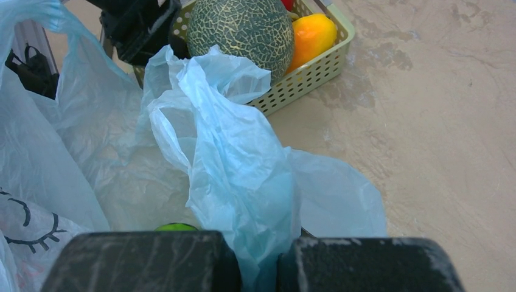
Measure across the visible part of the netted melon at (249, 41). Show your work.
True size ≈ 10.8 cm
Edge pixels: (187, 41), (293, 41)
Size in pixels = 293 − 187 = 106 px
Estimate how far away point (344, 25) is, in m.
0.34
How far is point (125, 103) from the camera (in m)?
0.31
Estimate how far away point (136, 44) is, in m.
0.31
